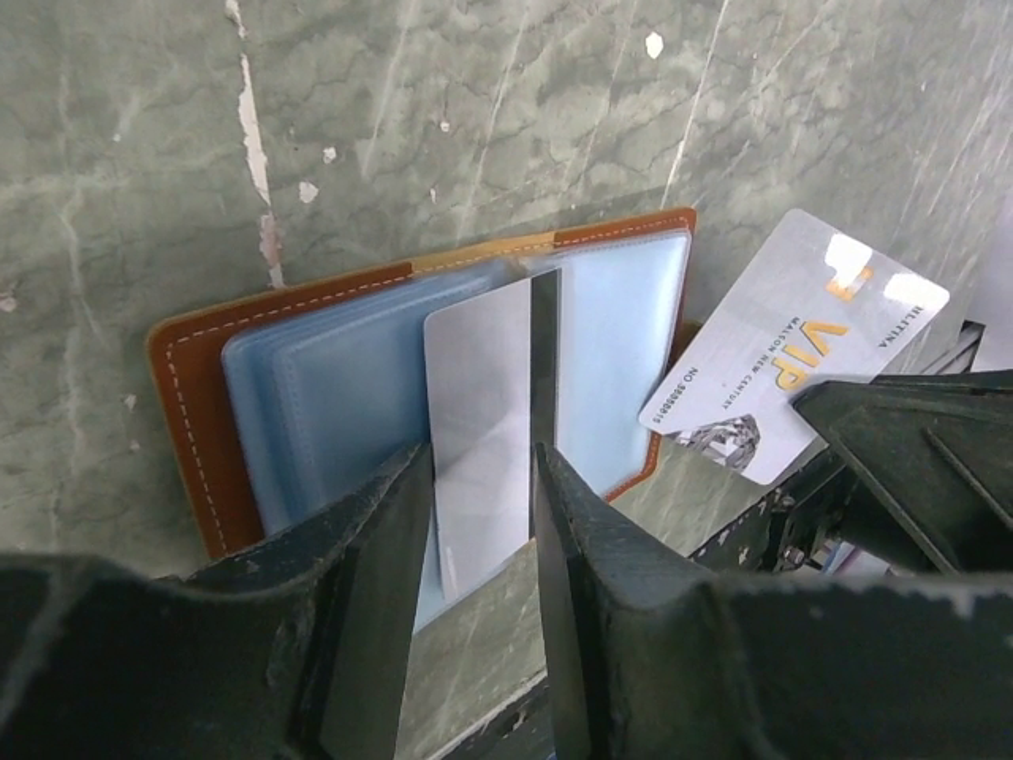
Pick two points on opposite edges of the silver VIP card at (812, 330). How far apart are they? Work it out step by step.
Real size ≈ 8.3 cm
Endpoints: (718, 460), (871, 250)
Size in pixels = √((871 − 718)² + (460 − 250)²) = 260 px
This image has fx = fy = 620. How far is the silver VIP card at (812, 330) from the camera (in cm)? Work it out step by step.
Depth = focal length × real size / size in pixels = 620 × 8.3 / 260 = 19.8 cm
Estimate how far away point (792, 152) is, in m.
0.24
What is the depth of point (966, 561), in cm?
19.7
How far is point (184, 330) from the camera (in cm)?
11.5
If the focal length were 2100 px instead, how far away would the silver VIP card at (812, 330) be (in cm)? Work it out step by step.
Depth = focal length × real size / size in pixels = 2100 × 8.3 / 260 = 67.0 cm
